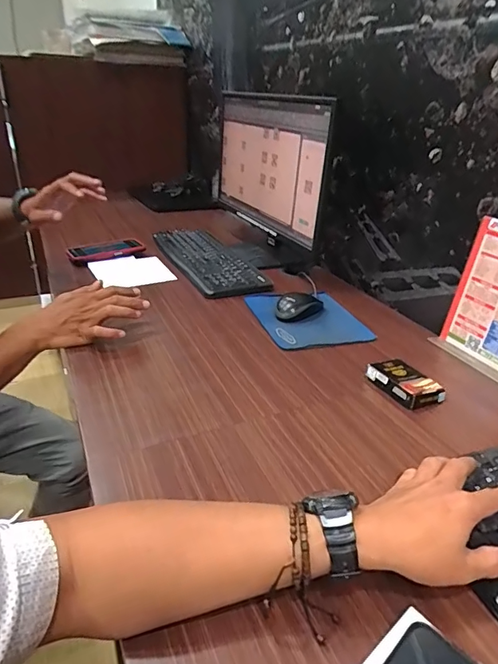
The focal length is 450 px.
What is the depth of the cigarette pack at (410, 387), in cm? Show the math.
Opposite edges: (371, 363), (438, 404)
True span ≈ 11.0 cm
Span in pixels = √((438 - 371)² + (404 - 363)²) = 79 px
Distance from the camera = focal length × true span / span in pixels = 450 × 11.0 / 79 = 62.7 cm
